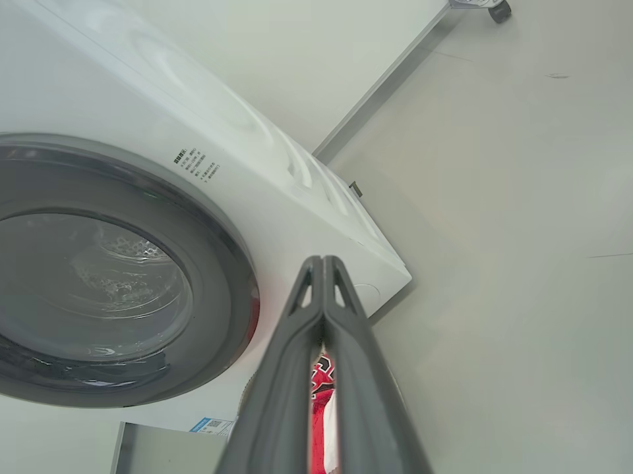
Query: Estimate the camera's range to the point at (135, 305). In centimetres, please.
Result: 52.9cm.
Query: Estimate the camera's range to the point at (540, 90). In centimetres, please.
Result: 65.1cm.
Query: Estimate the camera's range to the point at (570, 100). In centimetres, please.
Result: 58.8cm.
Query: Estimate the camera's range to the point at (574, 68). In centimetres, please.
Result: 61.5cm.
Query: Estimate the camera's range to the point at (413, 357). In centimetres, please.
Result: 55.5cm.
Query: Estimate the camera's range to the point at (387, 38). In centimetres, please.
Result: 97.3cm.
